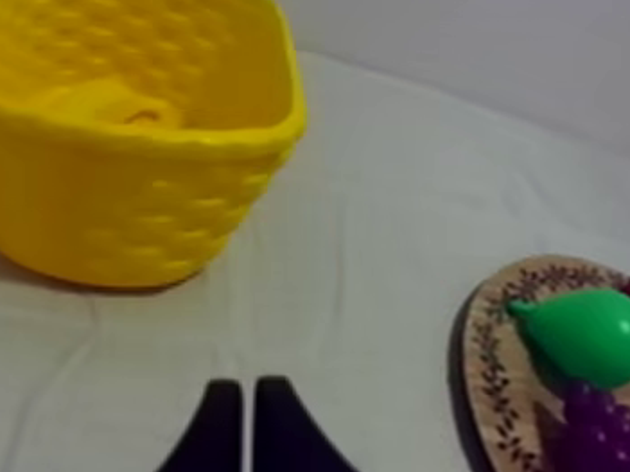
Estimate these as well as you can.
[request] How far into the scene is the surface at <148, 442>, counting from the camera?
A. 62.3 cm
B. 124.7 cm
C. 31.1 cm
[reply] C.
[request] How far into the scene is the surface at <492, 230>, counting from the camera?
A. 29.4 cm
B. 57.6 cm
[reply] B.
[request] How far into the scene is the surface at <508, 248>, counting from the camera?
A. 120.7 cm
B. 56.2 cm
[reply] B.
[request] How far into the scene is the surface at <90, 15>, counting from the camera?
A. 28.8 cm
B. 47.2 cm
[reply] B.
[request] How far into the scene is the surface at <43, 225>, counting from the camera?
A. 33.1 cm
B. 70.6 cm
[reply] A.
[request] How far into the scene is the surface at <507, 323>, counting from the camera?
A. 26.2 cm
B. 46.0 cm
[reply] B.
